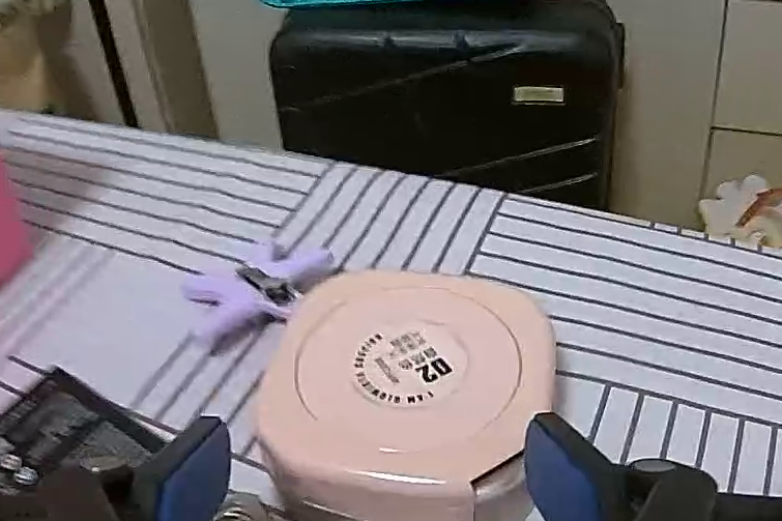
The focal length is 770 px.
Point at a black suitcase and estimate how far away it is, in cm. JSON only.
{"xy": [446, 87], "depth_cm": 74.0}
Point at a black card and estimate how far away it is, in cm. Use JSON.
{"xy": [52, 439], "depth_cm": 20.4}
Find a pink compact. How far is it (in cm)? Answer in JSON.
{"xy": [409, 385], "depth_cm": 18.5}
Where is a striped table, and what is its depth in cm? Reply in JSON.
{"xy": [694, 319], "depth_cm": 22.9}
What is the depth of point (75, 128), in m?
0.356
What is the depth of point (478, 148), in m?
0.775
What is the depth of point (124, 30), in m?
1.195
